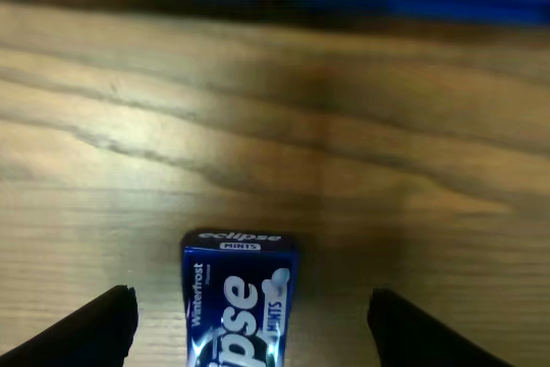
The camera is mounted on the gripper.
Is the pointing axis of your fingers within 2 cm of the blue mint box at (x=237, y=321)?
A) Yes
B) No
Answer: B
